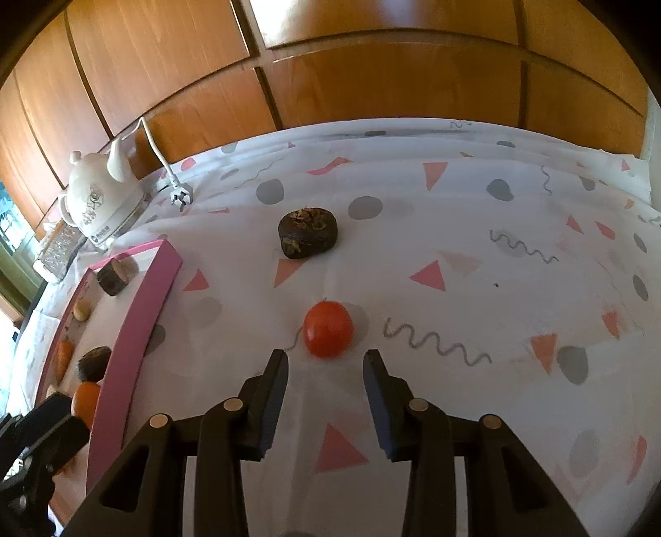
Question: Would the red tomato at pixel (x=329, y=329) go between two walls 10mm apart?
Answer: Nope

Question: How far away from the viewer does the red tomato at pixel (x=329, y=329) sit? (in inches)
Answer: 5.1in

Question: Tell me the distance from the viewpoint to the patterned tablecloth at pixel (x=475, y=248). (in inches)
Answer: 6.5in

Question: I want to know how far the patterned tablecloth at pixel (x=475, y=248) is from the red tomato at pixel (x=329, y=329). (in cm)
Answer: 12.6cm

